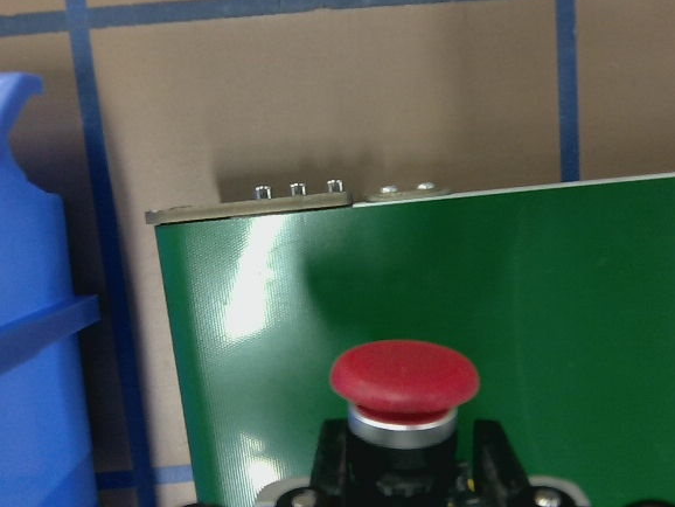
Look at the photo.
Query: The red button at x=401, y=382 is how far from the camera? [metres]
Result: 0.145
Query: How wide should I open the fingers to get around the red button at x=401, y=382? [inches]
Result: 1.6
